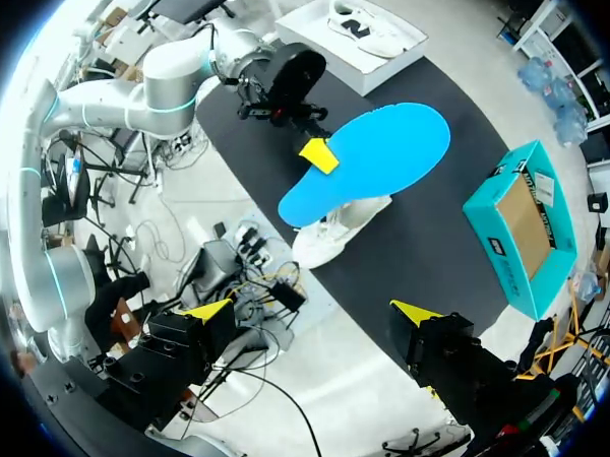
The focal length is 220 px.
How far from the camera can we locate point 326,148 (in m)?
0.227

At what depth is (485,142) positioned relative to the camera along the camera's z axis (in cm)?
42.3

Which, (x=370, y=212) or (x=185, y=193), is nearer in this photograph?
(x=370, y=212)

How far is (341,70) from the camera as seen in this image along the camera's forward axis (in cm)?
45.4

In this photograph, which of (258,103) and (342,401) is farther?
(342,401)

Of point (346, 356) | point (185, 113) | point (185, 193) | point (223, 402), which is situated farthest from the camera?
point (223, 402)

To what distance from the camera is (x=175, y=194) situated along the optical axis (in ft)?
4.946

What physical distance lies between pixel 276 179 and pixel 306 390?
5.605 feet

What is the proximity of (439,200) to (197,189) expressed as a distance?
1.532 meters

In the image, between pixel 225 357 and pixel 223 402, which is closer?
pixel 225 357

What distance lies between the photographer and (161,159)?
1515 millimetres

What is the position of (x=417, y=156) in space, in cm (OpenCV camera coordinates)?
(10.4, -6.7, 17.3)

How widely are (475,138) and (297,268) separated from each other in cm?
106.7

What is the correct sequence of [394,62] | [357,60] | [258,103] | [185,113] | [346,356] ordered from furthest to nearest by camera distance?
[346,356] > [357,60] > [394,62] > [185,113] > [258,103]

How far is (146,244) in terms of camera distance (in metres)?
1.609

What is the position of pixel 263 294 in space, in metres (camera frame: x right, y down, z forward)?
(-0.251, 0.395, 1.244)

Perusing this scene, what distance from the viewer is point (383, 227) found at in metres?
0.504

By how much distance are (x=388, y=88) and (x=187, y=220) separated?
156.0cm

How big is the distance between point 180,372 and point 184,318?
2.6 centimetres

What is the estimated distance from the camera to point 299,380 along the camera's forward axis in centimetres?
141.8

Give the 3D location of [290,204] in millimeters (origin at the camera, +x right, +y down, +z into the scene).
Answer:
(-21, -34, 307)

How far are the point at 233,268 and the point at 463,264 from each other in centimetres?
111.4

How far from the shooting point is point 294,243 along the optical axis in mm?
510
